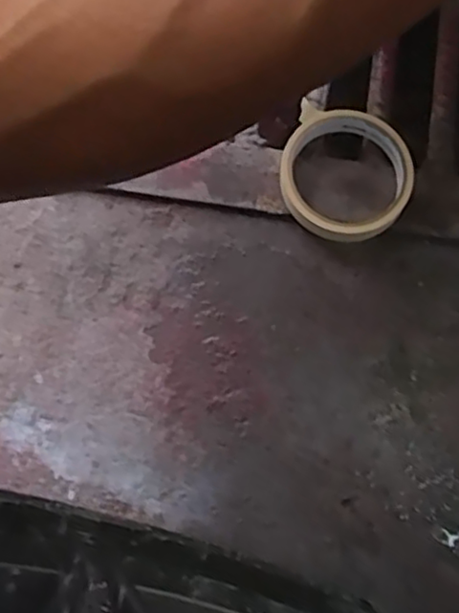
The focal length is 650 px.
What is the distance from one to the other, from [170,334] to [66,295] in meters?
0.079

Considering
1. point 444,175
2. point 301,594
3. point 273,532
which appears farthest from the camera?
point 444,175

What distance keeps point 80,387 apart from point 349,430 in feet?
0.600

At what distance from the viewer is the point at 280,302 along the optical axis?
45.0cm

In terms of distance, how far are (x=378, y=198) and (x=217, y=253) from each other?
0.394 feet

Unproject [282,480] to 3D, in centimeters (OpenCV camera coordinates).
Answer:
(3.5, 11.3, 42.6)

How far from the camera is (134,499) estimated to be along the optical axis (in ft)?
1.424

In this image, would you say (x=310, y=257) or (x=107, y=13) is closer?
(x=107, y=13)

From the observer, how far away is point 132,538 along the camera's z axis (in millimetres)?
338

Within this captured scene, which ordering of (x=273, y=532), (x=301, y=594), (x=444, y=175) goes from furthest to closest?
(x=444, y=175) > (x=273, y=532) > (x=301, y=594)

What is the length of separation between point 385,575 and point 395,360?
0.135 m

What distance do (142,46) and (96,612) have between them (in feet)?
0.654

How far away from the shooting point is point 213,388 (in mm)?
443

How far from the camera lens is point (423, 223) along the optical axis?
1.478 feet

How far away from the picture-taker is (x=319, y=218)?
0.441 metres

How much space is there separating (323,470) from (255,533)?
0.191 feet

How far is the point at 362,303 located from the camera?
17.68 inches

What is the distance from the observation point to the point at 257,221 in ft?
1.497

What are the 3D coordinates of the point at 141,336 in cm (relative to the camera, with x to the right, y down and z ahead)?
(-6.0, 2.0, 45.1)

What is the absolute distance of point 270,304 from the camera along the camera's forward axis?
1.477 feet

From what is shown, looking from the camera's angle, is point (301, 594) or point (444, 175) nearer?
point (301, 594)

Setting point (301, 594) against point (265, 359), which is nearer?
point (301, 594)

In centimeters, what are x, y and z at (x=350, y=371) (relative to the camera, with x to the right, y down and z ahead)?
(8.2, 4.4, 44.3)
